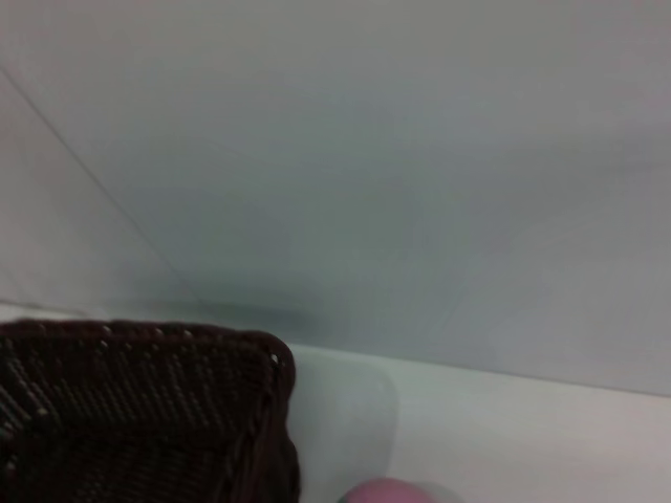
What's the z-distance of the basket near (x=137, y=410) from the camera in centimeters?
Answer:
About 43.3cm
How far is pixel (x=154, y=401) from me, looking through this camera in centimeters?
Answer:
About 42.3cm
